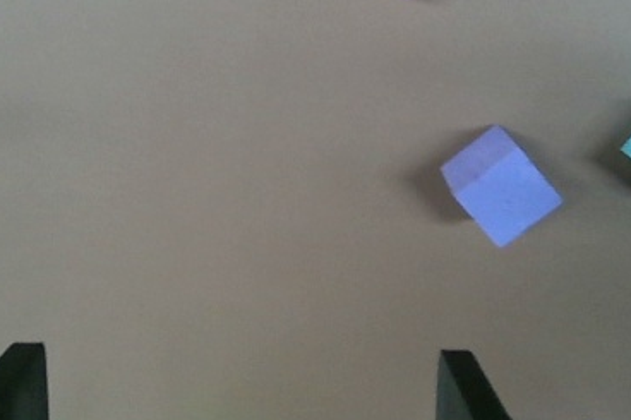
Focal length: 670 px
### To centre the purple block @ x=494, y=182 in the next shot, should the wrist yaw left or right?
right

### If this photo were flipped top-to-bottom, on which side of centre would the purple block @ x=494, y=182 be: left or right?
right

